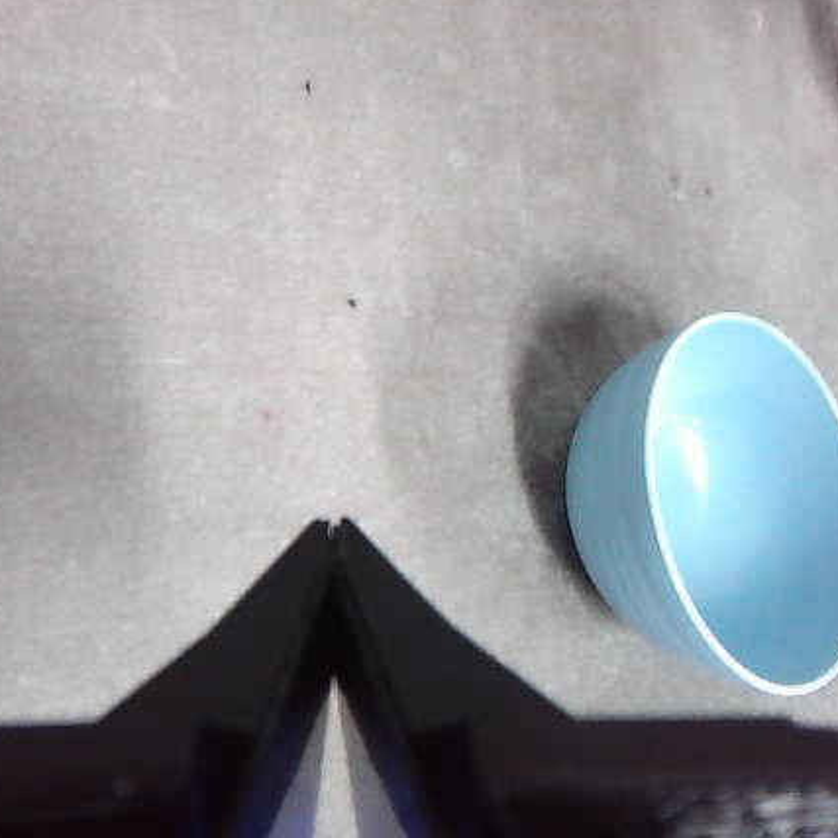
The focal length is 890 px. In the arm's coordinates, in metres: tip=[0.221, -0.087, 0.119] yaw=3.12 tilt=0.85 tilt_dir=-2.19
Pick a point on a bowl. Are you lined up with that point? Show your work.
Bowl: at (723, 501)
Spot straight below the gripper: (83, 616)
Offset right in the image ~ 0.243 m
Offset up in the image ~ 0.046 m
Image right, in the arm's axes = (cos(yaw), sin(yaw)) = (cos(3.12), sin(3.12)) = (-1.000, 0.022)
Image up, in the arm's axes = (-sin(yaw), cos(yaw)) = (-0.022, -1.000)
Move = offset right * image right + offset up * image up = 0.243 * (-1.000, 0.022) + 0.046 * (-0.022, -1.000) = (-0.244, -0.041) m
New position = tip + move = (0.221, -0.087) + (-0.244, -0.041) = (-0.023, -0.128) m
Length of the move = sqrt((-0.244)**2 + (-0.041)**2) = 0.247 m
Lined up (within 0.02 m)? 0.247 >= 0.02, so no
